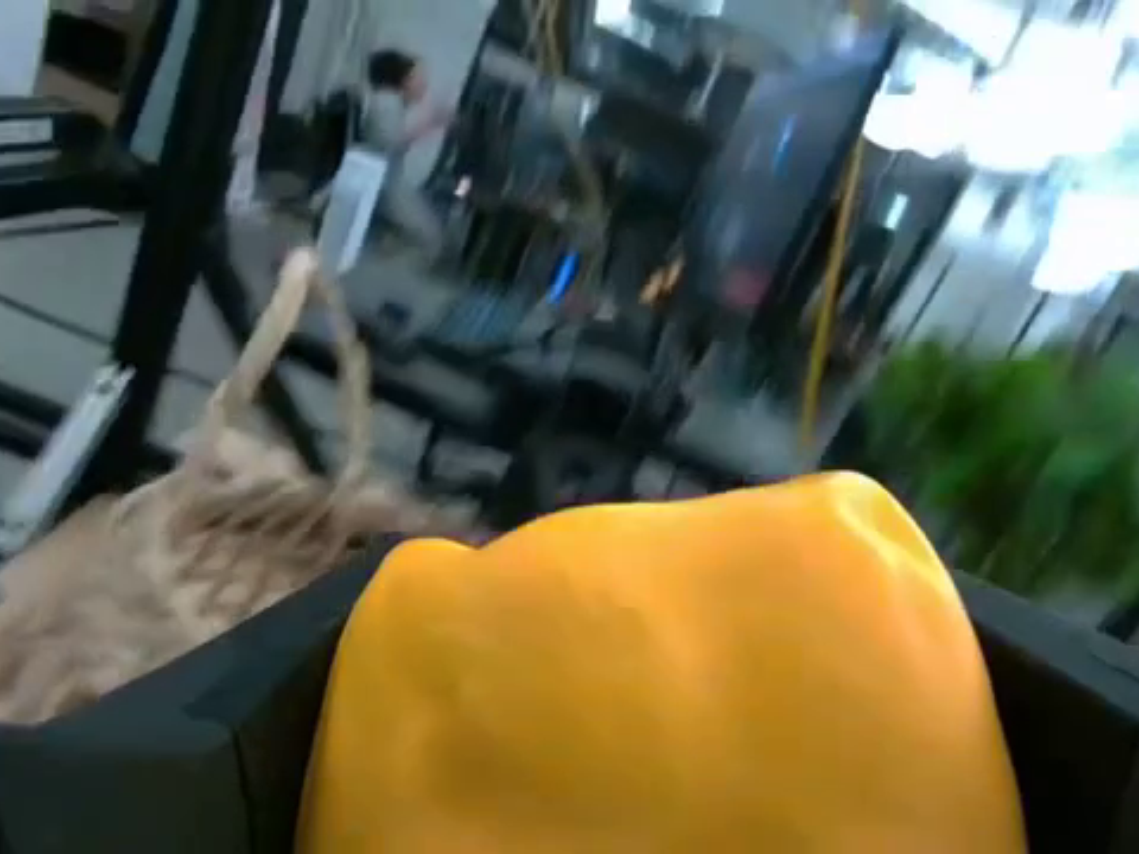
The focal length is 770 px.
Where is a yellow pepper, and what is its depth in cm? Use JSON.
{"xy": [665, 677], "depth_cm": 6.9}
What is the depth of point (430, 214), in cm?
402.3
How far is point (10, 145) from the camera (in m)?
0.64
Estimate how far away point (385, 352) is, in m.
1.00
